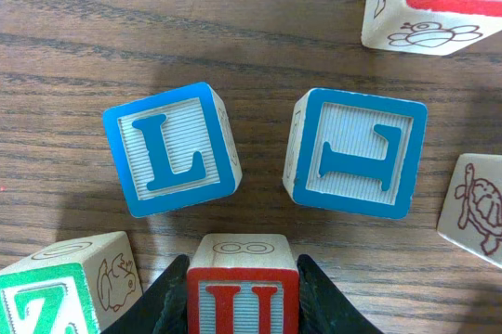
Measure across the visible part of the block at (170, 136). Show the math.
True span ≈ 2.9 cm
Edges: (158, 94), (189, 204)
Span in the image = √((189 - 158)² + (204 - 94)²) = 114 px
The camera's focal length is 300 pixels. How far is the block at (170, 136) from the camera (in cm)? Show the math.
Distance from the camera = focal length · true span / span in the image = 300 · 2.9 / 114 = 7.6 cm
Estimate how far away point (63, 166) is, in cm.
11.1
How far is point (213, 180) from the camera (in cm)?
7.8
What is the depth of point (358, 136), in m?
0.07
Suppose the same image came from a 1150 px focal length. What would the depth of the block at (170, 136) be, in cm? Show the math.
Distance from the camera = focal length · true span / span in the image = 1150 · 2.9 / 114 = 29.3 cm
